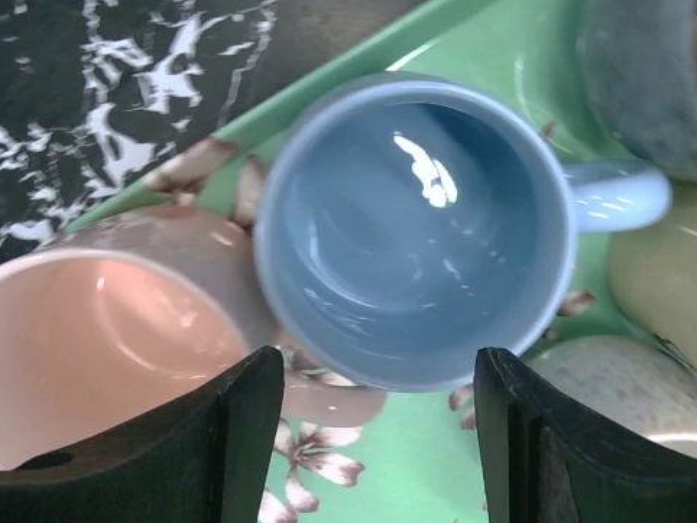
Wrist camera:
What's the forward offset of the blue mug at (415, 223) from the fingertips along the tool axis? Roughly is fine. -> Roughly 0.10 m
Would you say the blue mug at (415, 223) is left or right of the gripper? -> Right
